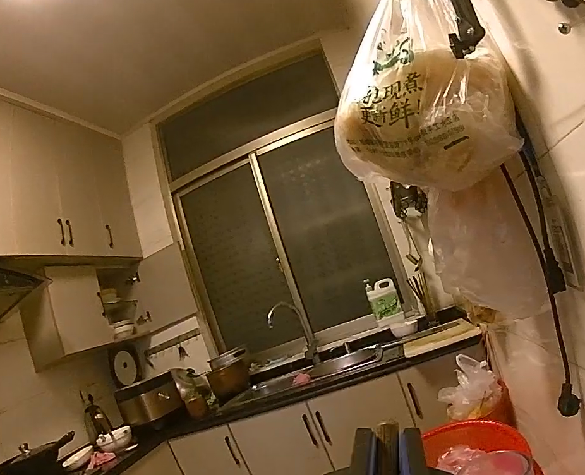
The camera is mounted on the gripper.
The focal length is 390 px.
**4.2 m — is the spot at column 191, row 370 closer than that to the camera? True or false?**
True

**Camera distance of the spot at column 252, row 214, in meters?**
The spot at column 252, row 214 sits about 2.192 m away.

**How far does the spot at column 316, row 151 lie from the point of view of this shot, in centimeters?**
214.6 cm, roughly.

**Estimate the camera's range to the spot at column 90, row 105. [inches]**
Approximately 77.9 in.

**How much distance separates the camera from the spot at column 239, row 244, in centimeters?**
219.5 cm, roughly.

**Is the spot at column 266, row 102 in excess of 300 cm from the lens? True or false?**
False

